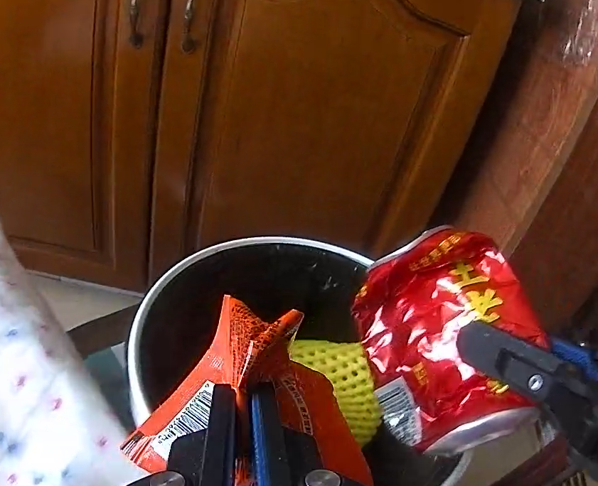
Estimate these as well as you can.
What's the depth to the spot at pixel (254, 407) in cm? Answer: 10.5
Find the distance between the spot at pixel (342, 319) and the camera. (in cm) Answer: 33.0
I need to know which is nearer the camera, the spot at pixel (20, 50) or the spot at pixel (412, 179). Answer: spot at pixel (20, 50)
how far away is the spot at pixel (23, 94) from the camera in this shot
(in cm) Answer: 52.7
